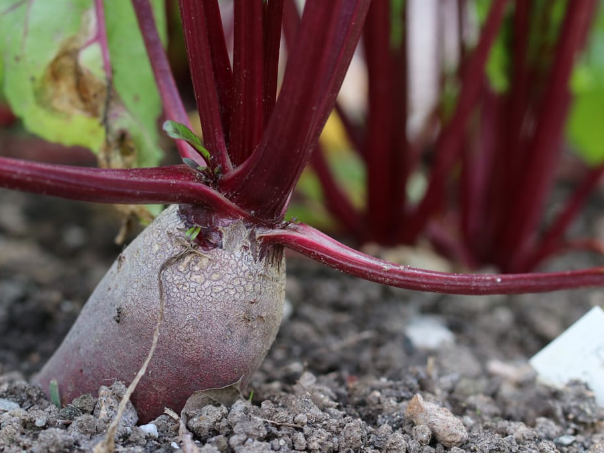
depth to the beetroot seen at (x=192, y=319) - 33.5 cm
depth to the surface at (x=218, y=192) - 33.7 cm
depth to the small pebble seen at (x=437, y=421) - 34.8 cm
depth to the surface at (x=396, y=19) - 46.6 cm
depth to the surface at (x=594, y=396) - 38.1 cm
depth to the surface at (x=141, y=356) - 34.0 cm
